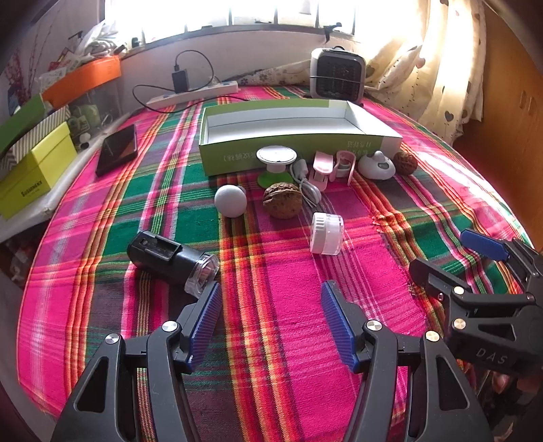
Prompt: Someone faces the lens and wants the white oval gadget. Starting from the black cylinder seen at column 171, row 260, which way should they reach, their left or right?
A) right B) left
Response: B

Prompt: Going to the white oval gadget after the black cylinder seen at column 171, row 260, would the gripper head right or left?
A) right B) left
Response: A

Prompt: Facing the camera, which way do I nudge the white ball so it gets nearer the phone, my right or left?
A) right B) left
Response: A

Prompt: Would the right arm have the shorter reach to the phone, if arms stood at the photo's left and right edges?
A) yes B) no
Response: B

